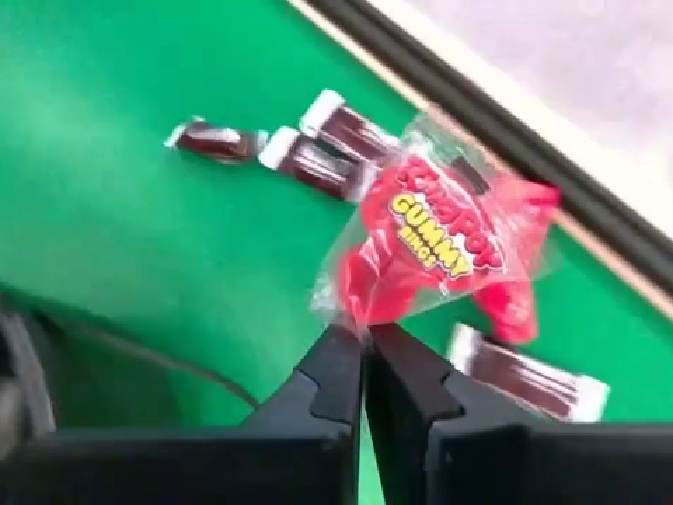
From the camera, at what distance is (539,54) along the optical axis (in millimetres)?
282

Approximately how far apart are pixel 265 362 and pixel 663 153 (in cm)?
25.8

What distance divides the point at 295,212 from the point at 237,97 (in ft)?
0.305

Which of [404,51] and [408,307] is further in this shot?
[404,51]

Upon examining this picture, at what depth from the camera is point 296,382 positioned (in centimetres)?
7.0

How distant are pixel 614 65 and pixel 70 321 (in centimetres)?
37.3

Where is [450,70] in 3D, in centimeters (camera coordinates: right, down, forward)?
(7.0, -11.1, 28.1)

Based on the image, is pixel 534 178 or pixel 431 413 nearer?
pixel 431 413

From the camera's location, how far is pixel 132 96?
317mm

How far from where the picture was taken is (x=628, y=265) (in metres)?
0.254

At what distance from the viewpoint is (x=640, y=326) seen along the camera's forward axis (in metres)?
0.248

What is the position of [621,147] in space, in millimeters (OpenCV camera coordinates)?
(164, -60, 265)

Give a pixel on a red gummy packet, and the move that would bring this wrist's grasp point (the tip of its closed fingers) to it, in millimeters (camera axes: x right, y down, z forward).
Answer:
(435,244), offset (14, -20, -13)

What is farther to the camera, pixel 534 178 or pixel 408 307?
pixel 534 178

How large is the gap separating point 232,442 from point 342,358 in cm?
4.6

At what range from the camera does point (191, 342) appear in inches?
10.78

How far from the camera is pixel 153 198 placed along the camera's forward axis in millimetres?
298

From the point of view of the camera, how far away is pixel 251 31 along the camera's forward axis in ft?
1.041
